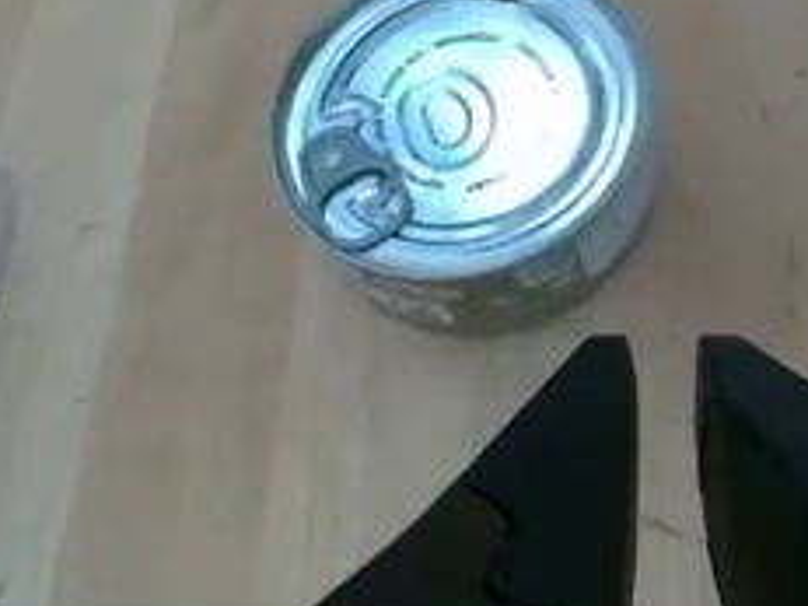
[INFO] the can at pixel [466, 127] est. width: 0.086 meters
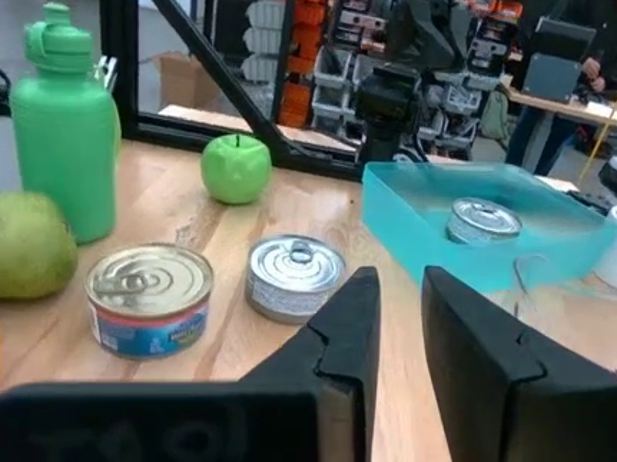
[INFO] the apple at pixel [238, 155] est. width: 0.075 meters
